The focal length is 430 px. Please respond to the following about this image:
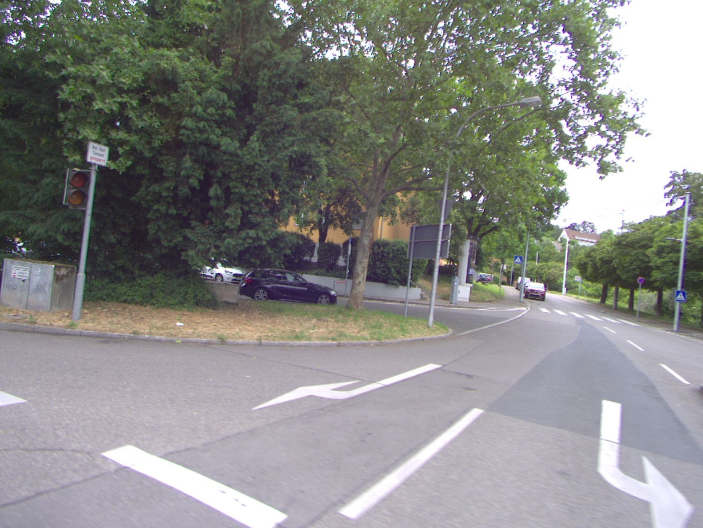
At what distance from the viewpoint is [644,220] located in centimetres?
3401

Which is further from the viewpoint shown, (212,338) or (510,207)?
(510,207)

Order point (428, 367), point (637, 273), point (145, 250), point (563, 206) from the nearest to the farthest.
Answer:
1. point (428, 367)
2. point (145, 250)
3. point (637, 273)
4. point (563, 206)

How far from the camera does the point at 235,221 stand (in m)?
10.1

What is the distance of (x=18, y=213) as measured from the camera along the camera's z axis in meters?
9.61

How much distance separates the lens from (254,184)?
998 cm

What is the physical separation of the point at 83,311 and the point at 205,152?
4484 millimetres

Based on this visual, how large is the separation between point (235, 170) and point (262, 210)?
1.22 meters

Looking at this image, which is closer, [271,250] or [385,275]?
[271,250]

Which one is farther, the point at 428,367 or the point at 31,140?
the point at 31,140

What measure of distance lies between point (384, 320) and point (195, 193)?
6970 millimetres

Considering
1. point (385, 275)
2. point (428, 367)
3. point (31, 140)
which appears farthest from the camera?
point (385, 275)

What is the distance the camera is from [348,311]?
48.5 feet

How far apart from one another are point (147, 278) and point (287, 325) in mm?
3919

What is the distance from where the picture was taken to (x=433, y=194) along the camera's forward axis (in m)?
20.8

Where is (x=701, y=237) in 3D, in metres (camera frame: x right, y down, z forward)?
(20.37, -1.47, 26.12)

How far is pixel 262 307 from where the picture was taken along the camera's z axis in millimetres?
14447

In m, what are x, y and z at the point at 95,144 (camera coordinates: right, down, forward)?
(-5.37, -2.40, 8.95)

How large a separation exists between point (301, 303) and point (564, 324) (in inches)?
506

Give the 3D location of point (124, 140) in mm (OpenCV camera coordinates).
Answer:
(-4876, -2553, 9199)

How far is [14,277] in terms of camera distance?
9220mm

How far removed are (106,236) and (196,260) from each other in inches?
101

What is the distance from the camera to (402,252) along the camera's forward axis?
2841 cm
